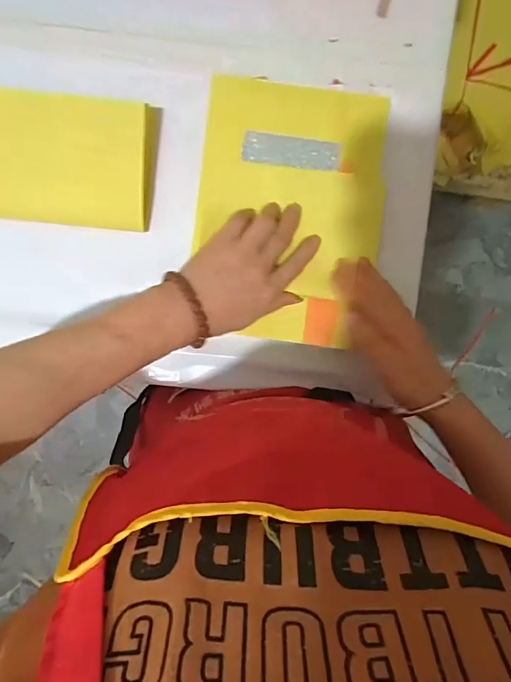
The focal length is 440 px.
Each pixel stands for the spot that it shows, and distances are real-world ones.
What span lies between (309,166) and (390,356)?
0.187 metres

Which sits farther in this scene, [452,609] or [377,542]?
[377,542]

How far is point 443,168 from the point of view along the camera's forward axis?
1.129 meters

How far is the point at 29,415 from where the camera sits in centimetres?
28.7

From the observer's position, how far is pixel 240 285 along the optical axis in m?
0.348

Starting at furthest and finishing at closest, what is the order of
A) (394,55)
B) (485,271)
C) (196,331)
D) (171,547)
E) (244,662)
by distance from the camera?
(485,271), (394,55), (196,331), (171,547), (244,662)

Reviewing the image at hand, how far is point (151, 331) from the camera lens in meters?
0.323

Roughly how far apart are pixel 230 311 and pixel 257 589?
0.710 ft

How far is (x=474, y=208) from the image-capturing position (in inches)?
49.64

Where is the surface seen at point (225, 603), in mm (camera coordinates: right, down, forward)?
(-11, 96, 162)

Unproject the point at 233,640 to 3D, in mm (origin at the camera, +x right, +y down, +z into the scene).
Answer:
(-8, 103, 152)

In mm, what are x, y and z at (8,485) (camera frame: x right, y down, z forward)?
(-737, 432, 1319)

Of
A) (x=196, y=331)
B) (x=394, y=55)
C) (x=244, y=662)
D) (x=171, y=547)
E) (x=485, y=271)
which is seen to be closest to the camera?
(x=244, y=662)

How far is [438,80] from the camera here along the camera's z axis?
41.6 centimetres

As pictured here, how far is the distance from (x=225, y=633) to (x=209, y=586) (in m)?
0.017

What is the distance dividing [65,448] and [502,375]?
141.0cm

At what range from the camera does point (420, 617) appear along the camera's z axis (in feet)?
0.522

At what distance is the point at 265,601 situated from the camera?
0.535ft

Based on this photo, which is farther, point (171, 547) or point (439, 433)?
point (439, 433)

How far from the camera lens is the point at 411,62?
1.352 ft

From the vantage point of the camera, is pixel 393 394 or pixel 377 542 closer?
pixel 377 542

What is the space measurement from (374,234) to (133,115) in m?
0.232

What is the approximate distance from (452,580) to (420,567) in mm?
12
